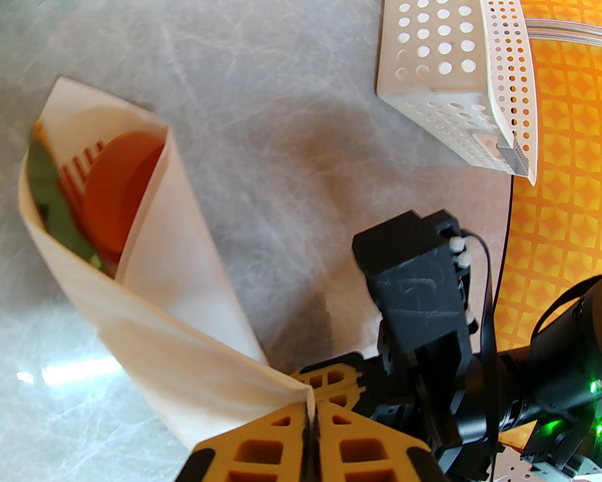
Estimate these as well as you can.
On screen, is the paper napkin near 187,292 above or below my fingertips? Above.
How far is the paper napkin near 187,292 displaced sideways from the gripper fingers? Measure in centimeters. Left: 3.8 centimeters.
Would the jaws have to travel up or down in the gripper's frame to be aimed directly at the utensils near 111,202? Up.
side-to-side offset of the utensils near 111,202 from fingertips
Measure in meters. Left: 0.060 meters.
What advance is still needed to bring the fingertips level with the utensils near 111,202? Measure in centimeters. ~3.3 centimeters.
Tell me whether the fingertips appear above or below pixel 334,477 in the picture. Above.
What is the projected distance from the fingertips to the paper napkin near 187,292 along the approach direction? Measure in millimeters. ~38 millimeters.
